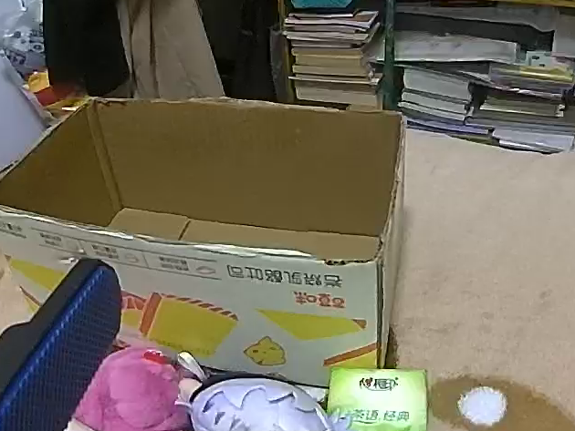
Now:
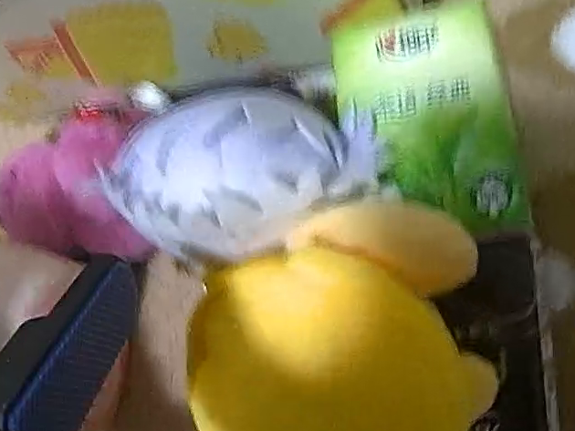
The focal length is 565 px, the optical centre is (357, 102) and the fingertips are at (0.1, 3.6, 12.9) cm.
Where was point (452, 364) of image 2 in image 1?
out of view
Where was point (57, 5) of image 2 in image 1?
[169, 286]
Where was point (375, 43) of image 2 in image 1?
[359, 379]
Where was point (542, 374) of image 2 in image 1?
out of view
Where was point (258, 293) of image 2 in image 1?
out of view
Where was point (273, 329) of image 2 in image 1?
out of view
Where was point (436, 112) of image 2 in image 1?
[387, 424]
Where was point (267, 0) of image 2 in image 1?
[302, 338]
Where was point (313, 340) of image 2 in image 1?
out of view
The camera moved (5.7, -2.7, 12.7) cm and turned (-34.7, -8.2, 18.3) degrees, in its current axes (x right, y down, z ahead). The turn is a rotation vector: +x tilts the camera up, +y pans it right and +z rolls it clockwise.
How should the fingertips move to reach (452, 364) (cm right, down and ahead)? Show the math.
Match in image 1: out of view, so can't triangulate
Estimated depth ≈ 11.6 cm
Right of the camera ≈ 2.1 cm
Down from the camera ≈ 5.9 cm
Offset = (right, down, depth) - fingertips = (2.1, 5.9, 11.6) - (0.1, 3.6, 12.9) = (2.0, 2.3, -1.3) cm
Would closing now pinch that exact spot? no
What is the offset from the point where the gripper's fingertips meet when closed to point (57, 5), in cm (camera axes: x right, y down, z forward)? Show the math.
Match in image 1: (169, 286)
Lens distortion: too large to triangulate
Estimated depth ≈ 18.2 cm
Right of the camera ≈ -10.9 cm
Down from the camera ≈ -3.5 cm
Offset = (right, down, depth) - fingertips = (-10.9, -3.5, 18.2) - (0.1, 3.6, 12.9) = (-11.0, -7.1, 5.3) cm
Would closing now pinch that exact spot? no
